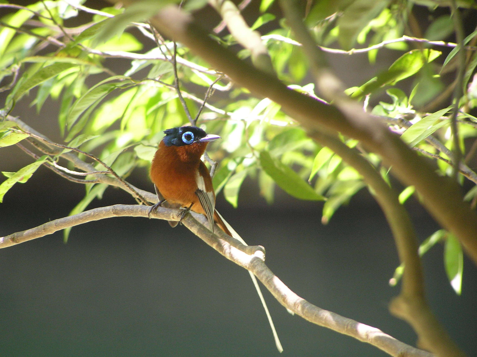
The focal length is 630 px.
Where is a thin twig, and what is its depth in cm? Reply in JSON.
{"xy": [91, 157], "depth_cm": 39.2}
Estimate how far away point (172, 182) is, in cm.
52.8
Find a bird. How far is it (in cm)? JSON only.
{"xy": [191, 185], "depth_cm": 52.7}
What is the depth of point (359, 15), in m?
0.275
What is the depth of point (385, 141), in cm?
22.8
